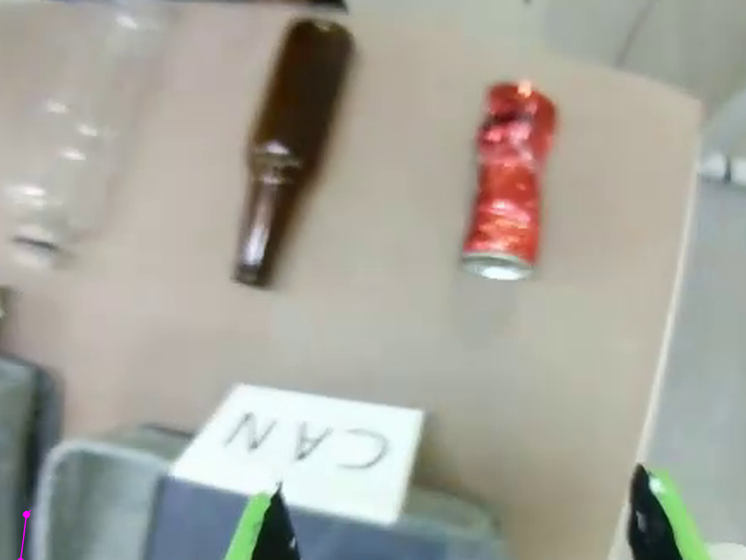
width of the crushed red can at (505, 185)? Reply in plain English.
It measures about 4.3 cm.
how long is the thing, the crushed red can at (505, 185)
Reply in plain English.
I'd say 13.5 cm.
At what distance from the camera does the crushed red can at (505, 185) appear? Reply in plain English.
Maybe 39.2 cm.
